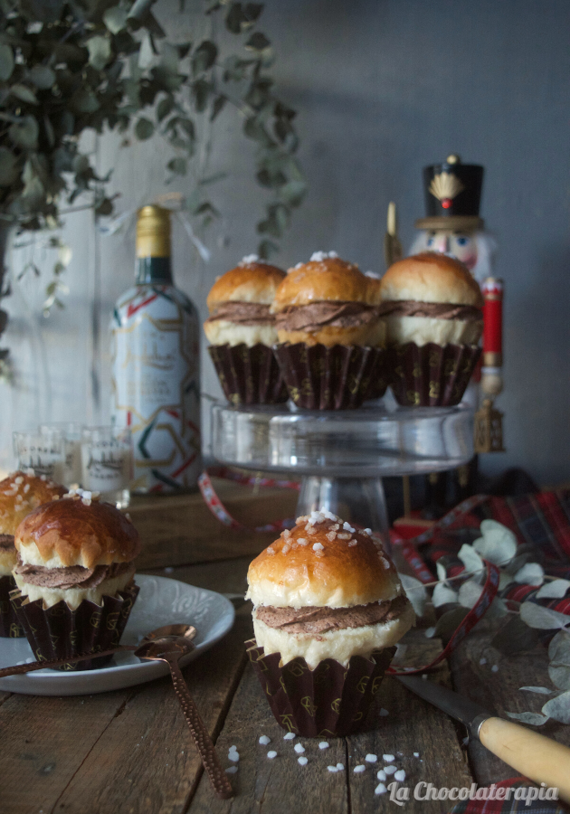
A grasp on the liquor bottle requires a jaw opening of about 2.6 inches.
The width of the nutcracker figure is 3.4 inches.
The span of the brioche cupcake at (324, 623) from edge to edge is 2.9 inches.
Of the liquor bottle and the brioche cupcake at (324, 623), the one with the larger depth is the liquor bottle.
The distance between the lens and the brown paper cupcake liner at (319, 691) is 18.0 inches.
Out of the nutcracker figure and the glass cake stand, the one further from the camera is the nutcracker figure.
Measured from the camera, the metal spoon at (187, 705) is 18.3 inches away.
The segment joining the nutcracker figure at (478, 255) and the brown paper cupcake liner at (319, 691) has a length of 19.2 inches.
